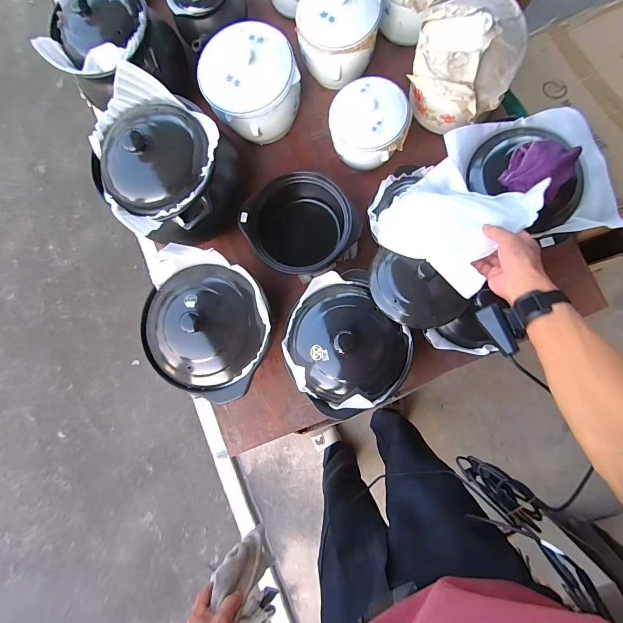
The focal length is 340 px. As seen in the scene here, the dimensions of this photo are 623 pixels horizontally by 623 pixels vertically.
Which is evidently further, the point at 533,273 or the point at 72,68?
the point at 72,68

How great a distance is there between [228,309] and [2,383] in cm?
138.2

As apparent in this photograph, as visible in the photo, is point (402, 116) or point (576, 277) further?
point (576, 277)

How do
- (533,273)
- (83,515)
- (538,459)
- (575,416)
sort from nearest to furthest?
(575,416) < (533,273) < (538,459) < (83,515)

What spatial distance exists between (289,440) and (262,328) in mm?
759

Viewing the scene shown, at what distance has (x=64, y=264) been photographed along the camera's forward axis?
1441 millimetres

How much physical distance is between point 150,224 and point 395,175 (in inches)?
19.92

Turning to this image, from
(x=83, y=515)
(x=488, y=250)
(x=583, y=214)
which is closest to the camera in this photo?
(x=488, y=250)

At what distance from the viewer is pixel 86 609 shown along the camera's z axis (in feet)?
4.271

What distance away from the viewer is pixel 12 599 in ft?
4.284

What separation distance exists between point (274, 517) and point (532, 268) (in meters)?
1.246

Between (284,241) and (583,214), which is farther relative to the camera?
(284,241)

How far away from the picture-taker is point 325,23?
701 mm

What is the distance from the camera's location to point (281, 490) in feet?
4.245

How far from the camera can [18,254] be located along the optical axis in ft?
4.792

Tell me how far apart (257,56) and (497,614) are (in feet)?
2.997

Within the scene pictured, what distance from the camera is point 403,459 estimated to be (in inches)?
31.00

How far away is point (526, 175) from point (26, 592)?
209.2 centimetres

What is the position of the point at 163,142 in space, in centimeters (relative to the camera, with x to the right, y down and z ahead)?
(-29.4, -33.6, 68.0)

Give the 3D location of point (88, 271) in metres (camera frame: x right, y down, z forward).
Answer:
(-0.928, -0.168, 1.421)

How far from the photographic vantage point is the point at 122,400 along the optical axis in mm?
1386

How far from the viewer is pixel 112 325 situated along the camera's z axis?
4.614ft

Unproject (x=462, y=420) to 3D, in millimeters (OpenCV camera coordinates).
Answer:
(566, 408, 1278)
